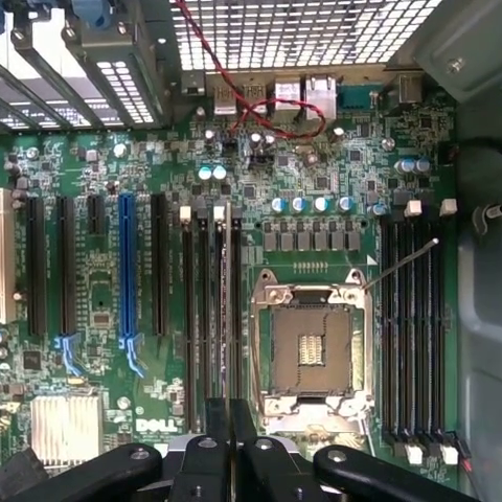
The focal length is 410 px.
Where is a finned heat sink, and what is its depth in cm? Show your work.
Position in the image: (66, 429)
Opposite edges: (32, 431), (103, 428)
Apparent size = √((103 − 32)² + (431 − 428)²) = 71 px
Physical size ≈ 4.6 cm
Depth = focal length × physical size ÷ apparent size = 410 × 4.6 ÷ 71 = 26.6 cm
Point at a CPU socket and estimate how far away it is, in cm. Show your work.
Position in the image: (312, 350)
Opposite edges: (311, 284), (311, 429)
Apparent size = 429 − 284 = 145 px
Physical size ≈ 9.1 cm
Depth = focal length × physical size ÷ apparent size = 410 × 9.1 ÷ 145 = 25.7 cm
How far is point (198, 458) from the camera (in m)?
0.09
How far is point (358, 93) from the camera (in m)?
0.25
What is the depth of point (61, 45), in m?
0.16
